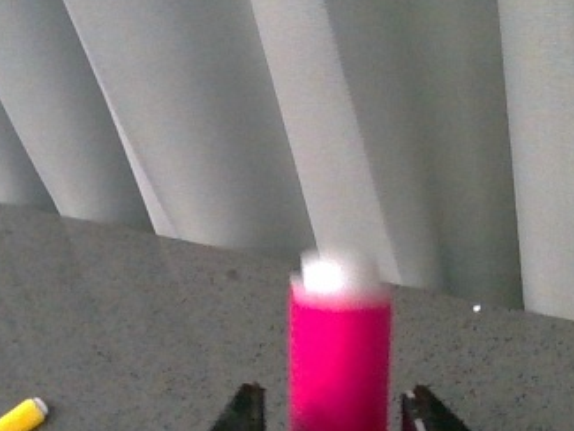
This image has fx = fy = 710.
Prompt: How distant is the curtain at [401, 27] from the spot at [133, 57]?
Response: The segment joining the spot at [133, 57] and the curtain at [401, 27] has a length of 18.9 cm.

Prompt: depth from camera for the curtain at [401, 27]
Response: The curtain at [401, 27] has a depth from the camera of 38.9 cm.

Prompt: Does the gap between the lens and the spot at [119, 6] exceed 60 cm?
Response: no

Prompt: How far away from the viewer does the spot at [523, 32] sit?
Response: The estimated depth of the spot at [523, 32] from the camera is 30.7 cm.

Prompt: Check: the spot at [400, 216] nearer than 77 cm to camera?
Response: yes

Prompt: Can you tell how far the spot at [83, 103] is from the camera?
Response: From the lens, the spot at [83, 103] is about 57.2 cm away.

